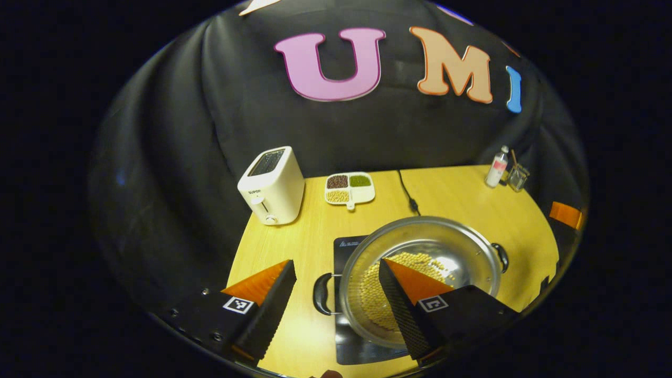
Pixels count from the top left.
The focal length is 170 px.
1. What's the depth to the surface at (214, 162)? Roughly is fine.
Somewhere near 55 centimeters.
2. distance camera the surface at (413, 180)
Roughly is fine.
Approximately 60 centimeters.
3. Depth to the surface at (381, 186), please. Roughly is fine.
59 centimeters or so.
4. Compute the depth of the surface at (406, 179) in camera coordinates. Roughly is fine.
61 centimeters or so.
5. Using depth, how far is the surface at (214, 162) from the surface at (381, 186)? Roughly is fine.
The distance is about 66 centimeters.
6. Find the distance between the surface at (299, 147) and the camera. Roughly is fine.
61 centimeters or so.
